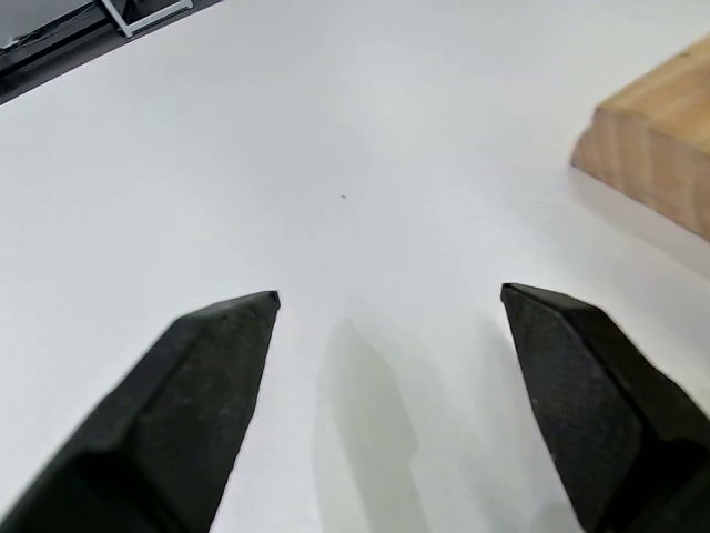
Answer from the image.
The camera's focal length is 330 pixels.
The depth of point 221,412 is 69 millimeters.
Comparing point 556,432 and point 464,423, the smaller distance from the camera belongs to point 556,432.
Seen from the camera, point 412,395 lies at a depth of 112 millimeters.
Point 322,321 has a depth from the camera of 131 millimeters.
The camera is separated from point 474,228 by 142 millimeters.
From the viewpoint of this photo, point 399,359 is 117 millimeters away.
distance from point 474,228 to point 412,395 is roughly 74 millimeters
